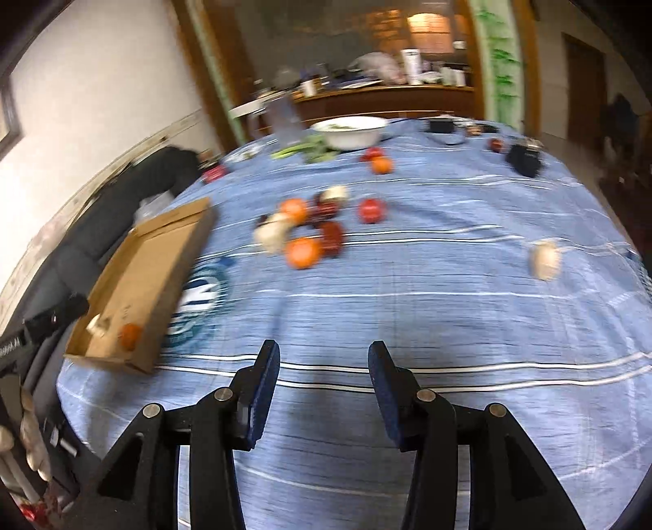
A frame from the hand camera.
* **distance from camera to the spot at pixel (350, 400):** 15 centimetres
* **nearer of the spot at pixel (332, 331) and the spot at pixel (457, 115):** the spot at pixel (332, 331)
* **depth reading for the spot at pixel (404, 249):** 24 centimetres
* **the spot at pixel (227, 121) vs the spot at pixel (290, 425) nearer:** the spot at pixel (290, 425)
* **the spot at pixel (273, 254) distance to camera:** 28 centimetres
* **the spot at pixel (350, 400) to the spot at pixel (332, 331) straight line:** 6 centimetres
